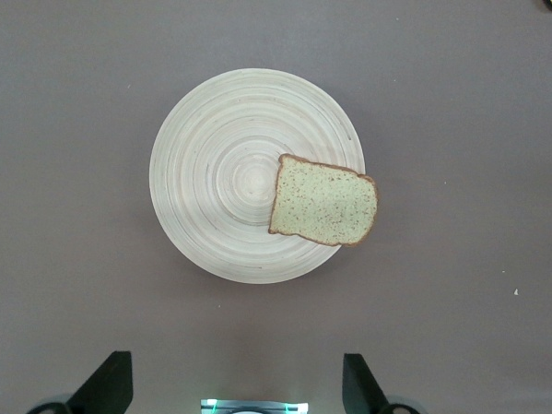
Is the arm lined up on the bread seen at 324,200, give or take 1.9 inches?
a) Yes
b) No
b) No
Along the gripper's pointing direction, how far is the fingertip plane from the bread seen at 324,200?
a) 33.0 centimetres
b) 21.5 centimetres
a) 33.0 centimetres
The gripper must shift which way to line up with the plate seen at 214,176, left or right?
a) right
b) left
b) left
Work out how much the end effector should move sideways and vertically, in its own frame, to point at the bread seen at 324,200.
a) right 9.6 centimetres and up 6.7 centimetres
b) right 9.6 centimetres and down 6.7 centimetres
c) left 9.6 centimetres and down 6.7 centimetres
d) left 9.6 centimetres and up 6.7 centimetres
a) right 9.6 centimetres and up 6.7 centimetres
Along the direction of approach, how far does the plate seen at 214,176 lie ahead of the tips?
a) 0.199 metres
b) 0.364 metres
b) 0.364 metres
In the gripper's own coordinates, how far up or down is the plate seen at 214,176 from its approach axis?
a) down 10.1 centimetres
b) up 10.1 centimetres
b) up 10.1 centimetres
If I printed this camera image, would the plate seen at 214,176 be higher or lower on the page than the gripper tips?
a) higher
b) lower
a) higher
